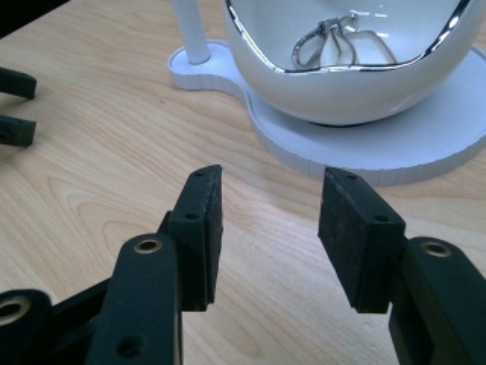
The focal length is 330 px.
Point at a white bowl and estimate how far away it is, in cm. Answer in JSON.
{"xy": [347, 95], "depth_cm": 15.8}
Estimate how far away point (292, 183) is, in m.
0.204
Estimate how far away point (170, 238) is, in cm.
7.6
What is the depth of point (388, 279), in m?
0.080
